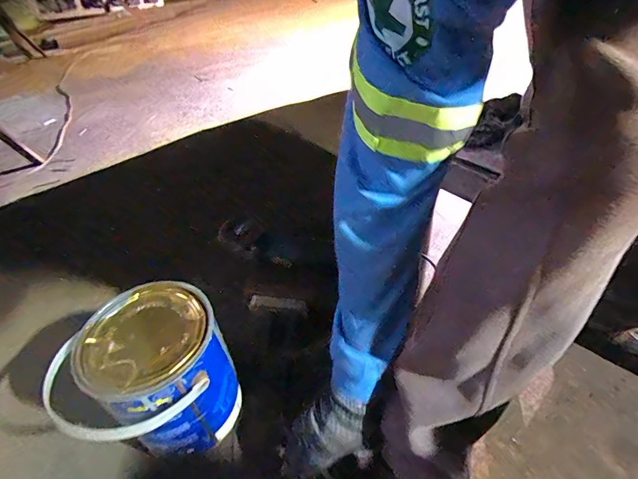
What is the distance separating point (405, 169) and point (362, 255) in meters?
0.098

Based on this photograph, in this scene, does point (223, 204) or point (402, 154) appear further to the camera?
point (223, 204)

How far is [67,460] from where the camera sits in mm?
544

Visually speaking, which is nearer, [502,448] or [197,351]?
[197,351]

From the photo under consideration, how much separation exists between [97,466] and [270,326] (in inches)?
12.36

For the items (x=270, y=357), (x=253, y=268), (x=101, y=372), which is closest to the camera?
(x=101, y=372)

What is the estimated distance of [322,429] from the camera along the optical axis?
0.436 metres

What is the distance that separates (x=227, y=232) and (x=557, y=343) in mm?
607

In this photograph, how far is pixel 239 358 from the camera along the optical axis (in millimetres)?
639

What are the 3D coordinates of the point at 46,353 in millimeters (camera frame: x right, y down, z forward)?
(-493, 206, 677)

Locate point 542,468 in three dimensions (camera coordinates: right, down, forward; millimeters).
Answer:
(304, 311, 509)

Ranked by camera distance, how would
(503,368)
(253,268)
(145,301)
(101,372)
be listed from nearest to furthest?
(503,368) → (101,372) → (145,301) → (253,268)

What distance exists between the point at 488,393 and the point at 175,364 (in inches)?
13.04

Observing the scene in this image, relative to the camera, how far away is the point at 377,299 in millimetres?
383

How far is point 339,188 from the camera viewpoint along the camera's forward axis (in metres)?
0.355

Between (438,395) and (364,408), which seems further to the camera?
(364,408)

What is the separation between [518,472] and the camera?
0.505 meters

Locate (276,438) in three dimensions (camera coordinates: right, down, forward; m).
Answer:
(-0.064, 0.301, 0.567)

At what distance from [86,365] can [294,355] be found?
309 mm

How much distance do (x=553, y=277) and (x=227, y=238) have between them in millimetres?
617

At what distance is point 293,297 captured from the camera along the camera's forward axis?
0.682 metres

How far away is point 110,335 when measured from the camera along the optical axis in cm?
46.7

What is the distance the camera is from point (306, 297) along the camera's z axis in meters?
0.676
